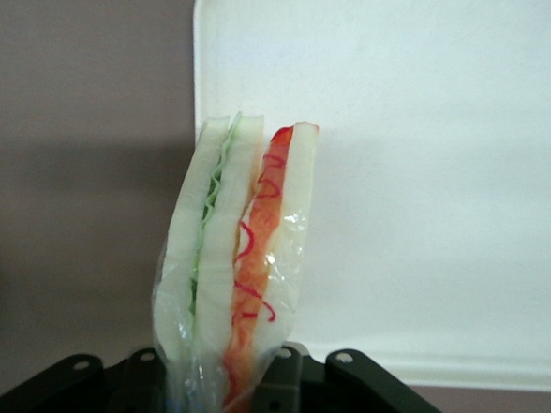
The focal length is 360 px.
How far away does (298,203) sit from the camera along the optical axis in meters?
0.131

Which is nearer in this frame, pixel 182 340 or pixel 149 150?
pixel 182 340

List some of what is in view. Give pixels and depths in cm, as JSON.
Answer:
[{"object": "sandwich", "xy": [237, 258], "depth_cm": 11.6}]

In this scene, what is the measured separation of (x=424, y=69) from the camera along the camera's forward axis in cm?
21.7

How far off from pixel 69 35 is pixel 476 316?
327mm

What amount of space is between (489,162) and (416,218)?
5.6cm

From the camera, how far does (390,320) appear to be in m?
0.263

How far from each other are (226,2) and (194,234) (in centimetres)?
15.2

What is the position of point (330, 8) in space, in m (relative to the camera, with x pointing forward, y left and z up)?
(0.208, -0.031, 0.113)

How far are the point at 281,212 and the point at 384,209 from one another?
0.133 meters

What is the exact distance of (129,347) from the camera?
276mm

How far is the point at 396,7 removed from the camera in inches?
8.18

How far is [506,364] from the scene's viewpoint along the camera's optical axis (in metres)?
0.273

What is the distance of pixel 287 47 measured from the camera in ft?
0.702

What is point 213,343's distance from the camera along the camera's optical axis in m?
0.104

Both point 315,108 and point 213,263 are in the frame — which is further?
point 315,108

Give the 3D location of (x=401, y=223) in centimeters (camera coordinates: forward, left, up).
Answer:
(24.3, -8.4, -1.1)

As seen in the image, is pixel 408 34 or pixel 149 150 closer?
pixel 408 34
